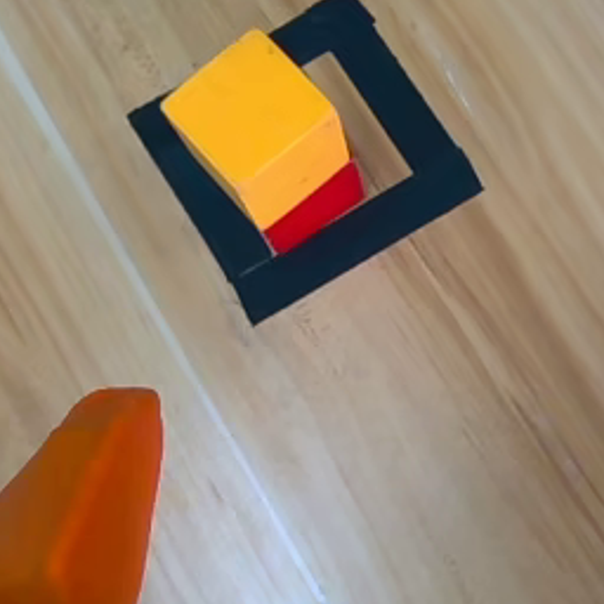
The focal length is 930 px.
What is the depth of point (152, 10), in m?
0.375
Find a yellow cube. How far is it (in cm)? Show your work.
Position in the image: (253, 116)
Edges: (210, 62), (313, 191)
Span in pixels = sqrt((313 - 210)^2 + (191 - 62)^2) = 165 px
Actual span ≈ 5.2 cm
Depth = focal length * actual span / span in pixels = 930 * 5.2 / 165 = 29.3 cm
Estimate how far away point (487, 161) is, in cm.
35.6
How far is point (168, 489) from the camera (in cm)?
34.1
